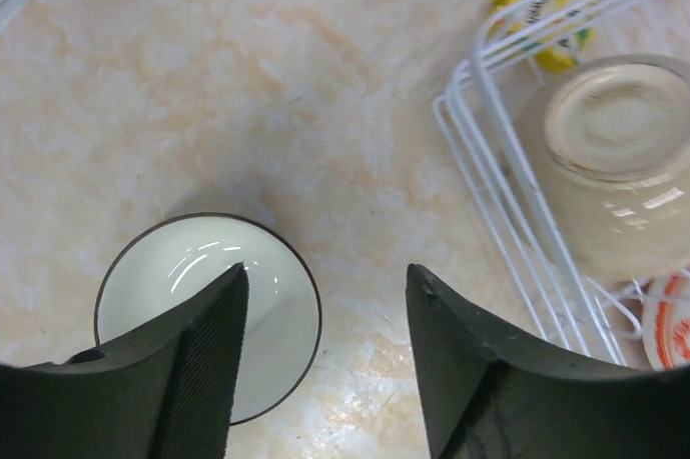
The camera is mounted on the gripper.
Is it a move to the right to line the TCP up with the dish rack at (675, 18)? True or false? true
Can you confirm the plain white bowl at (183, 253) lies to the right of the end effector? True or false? false
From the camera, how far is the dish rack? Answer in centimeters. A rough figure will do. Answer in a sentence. In this image, the depth of the dish rack is roughly 31 centimetres.
